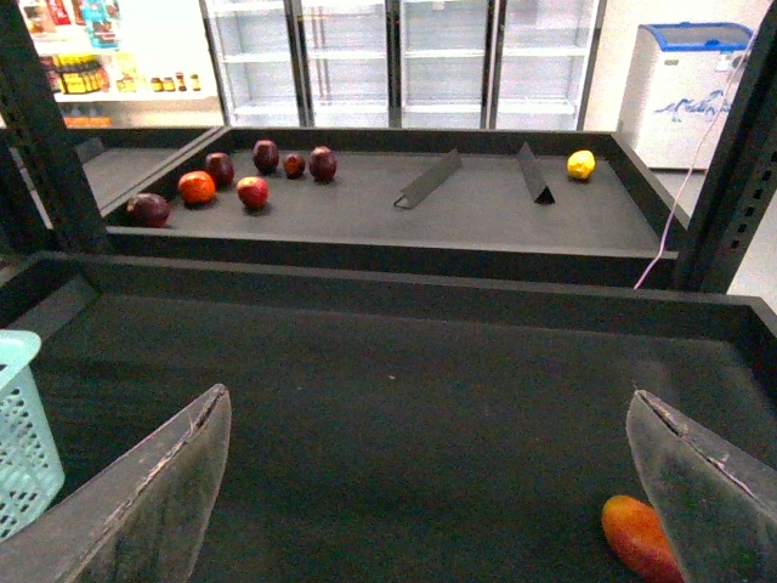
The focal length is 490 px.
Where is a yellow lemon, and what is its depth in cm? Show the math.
Position in the image: (582, 164)
Endpoints: (581, 150), (581, 181)
Span in the image = 181 - 150 = 31 px
True span ≈ 8.8 cm
Depth = focal length × true span / span in the image = 490 × 8.8 / 31 = 139.1 cm
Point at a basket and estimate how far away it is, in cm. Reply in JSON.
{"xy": [18, 425], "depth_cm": 46.7}
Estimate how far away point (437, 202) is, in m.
1.246
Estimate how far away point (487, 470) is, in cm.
56.9
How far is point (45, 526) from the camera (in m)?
0.061
